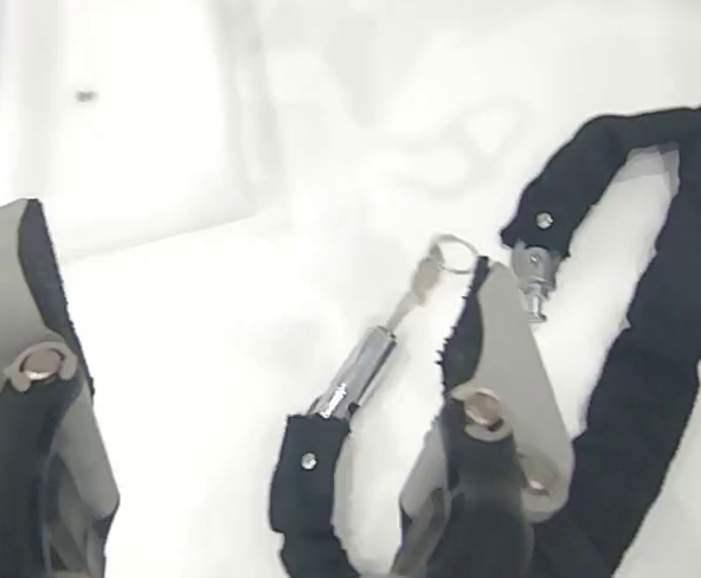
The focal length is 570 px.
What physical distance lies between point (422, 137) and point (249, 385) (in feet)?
0.565

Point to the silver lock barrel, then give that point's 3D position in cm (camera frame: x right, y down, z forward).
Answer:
(359, 370), at (0.4, 4.0, 29.0)

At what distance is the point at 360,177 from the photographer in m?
0.335

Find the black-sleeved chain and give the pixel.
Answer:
[690, 332]

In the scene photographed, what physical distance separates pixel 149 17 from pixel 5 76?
0.114m

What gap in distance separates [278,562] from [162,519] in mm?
62

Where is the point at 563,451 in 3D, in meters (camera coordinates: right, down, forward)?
(0.033, 0.026, 0.099)

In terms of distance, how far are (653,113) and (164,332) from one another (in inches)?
11.06

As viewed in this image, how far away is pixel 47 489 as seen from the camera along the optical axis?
0.234 ft

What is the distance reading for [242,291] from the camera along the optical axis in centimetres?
31.8

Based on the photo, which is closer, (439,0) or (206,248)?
(206,248)

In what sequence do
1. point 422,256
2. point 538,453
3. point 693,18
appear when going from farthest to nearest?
point 693,18
point 422,256
point 538,453

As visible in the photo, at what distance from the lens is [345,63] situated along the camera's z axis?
36.5cm

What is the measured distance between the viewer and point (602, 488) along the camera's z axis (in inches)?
9.94

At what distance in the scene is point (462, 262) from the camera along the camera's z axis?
1.017 ft

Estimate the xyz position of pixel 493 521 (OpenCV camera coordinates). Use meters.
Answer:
(0.019, 0.031, 0.083)

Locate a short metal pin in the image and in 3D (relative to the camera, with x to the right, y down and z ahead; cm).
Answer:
[536, 274], at (8.8, -0.8, 29.3)

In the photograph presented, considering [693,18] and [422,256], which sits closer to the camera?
[422,256]

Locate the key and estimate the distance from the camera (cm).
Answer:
(417, 297), 30.6 cm

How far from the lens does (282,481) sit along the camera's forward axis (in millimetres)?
263

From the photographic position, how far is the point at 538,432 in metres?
0.100
